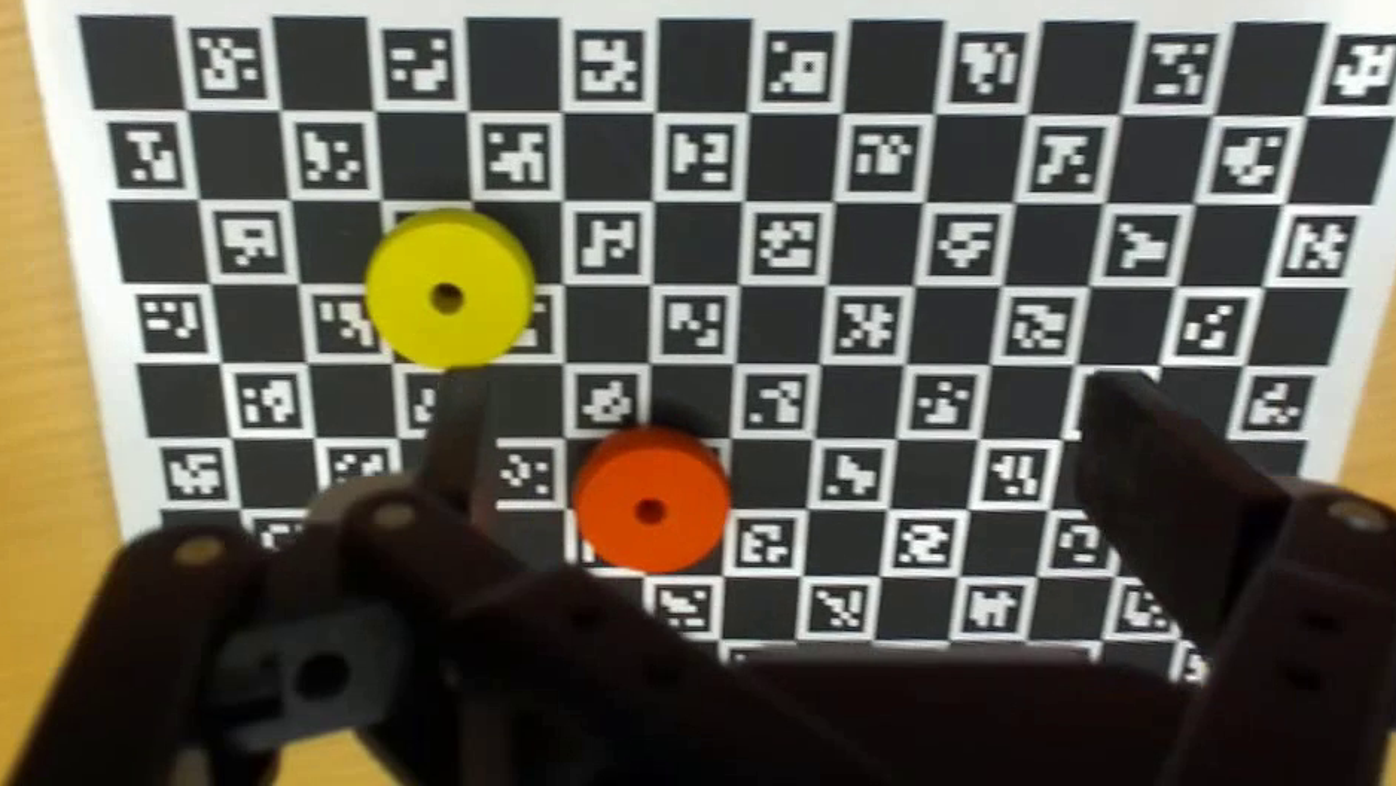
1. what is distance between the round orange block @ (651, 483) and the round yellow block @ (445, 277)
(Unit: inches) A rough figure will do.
Roughly 3 in in a straight line.
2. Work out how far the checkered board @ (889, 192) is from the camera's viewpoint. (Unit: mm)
The checkered board @ (889, 192) sits about 240 mm away.
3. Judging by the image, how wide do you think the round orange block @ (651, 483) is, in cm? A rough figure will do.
About 4 cm.
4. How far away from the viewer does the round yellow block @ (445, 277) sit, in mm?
It's about 236 mm away.
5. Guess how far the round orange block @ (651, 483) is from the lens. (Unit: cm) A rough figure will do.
Roughly 25 cm.
